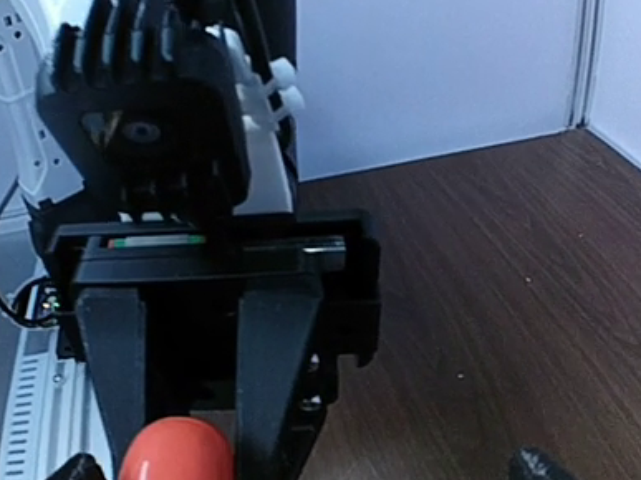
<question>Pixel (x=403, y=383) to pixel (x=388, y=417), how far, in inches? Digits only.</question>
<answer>1.6</answer>
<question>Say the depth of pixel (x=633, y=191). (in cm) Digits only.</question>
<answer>68.5</answer>
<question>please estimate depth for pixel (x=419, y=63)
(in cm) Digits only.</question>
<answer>76.5</answer>
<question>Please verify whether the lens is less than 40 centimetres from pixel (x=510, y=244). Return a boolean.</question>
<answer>False</answer>
